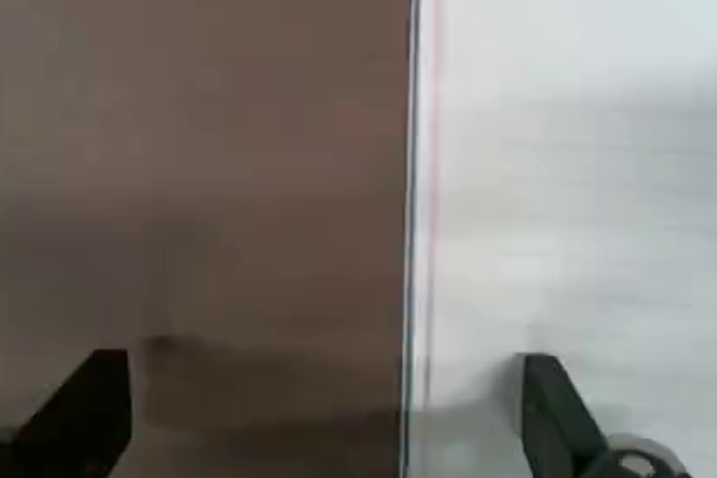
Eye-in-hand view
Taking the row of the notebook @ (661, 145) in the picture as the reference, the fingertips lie below it.
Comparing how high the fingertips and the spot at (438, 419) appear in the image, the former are higher.
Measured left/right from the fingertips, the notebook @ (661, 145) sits 7 centimeters right.
